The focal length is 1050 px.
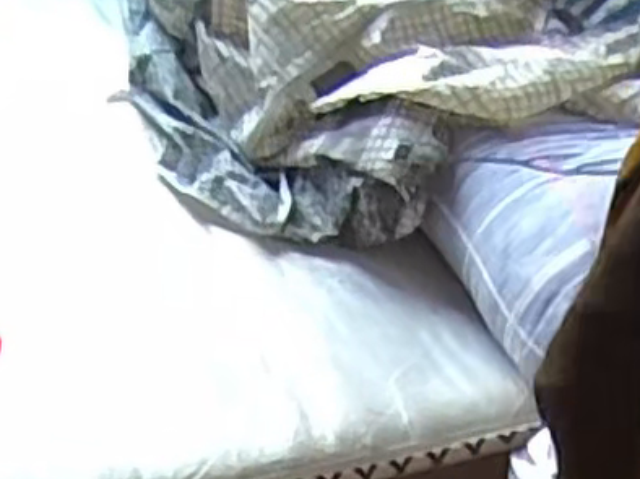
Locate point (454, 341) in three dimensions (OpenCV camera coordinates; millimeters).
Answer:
(128, 98, 1007)

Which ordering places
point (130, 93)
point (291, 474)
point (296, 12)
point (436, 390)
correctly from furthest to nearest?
point (130, 93) > point (296, 12) > point (436, 390) > point (291, 474)

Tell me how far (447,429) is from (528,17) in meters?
0.578

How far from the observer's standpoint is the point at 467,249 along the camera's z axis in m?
1.051

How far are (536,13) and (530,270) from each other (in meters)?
0.433

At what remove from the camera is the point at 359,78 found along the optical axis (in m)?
1.149

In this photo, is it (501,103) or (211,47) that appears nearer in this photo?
(501,103)

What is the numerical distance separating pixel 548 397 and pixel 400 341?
730 millimetres

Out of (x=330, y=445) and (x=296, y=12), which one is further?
(x=296, y=12)

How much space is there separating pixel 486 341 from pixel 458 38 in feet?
1.274

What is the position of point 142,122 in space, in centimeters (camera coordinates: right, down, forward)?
(-23.3, -15.2, 138.4)

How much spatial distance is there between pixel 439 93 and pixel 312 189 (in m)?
0.178

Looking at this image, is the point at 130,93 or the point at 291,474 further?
the point at 130,93

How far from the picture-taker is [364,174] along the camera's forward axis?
108.7cm

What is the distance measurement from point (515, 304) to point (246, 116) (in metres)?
0.444

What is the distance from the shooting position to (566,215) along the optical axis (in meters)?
0.969

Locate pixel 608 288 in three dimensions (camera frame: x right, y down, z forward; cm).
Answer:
(6.9, 1.2, 25.4)

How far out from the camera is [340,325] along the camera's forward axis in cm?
99.7

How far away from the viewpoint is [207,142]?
128.5cm

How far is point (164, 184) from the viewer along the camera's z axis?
122.6 cm

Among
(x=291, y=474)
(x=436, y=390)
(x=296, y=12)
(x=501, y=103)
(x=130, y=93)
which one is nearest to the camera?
(x=291, y=474)

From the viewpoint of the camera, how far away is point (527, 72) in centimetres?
112.4

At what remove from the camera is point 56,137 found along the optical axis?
59.34 inches
